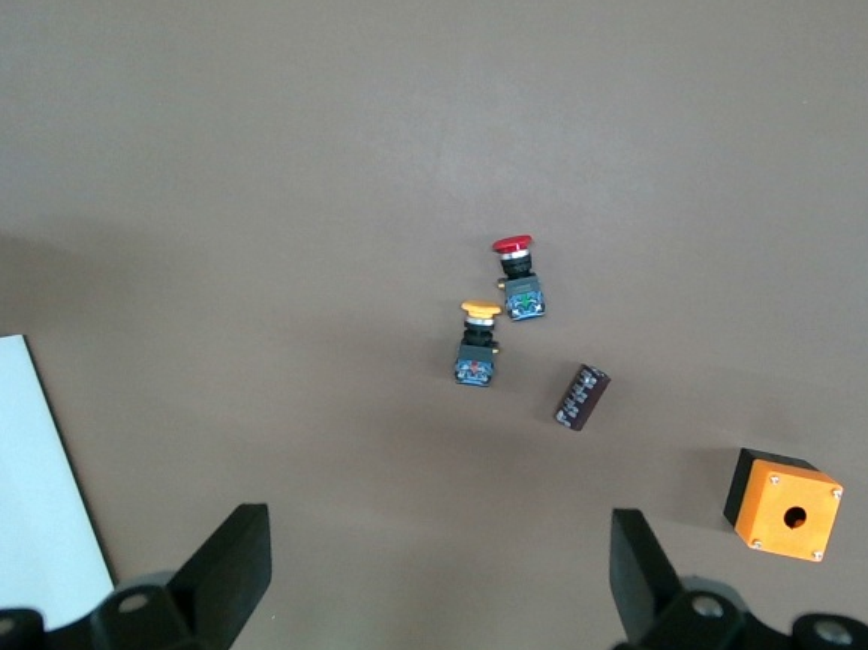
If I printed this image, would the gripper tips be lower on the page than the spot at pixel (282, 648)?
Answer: no
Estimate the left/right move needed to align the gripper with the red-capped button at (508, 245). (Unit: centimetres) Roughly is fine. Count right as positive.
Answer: 4
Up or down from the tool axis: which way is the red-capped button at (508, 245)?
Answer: up
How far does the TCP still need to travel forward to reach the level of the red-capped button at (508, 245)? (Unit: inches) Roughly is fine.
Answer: 16
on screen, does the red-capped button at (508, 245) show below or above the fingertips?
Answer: above
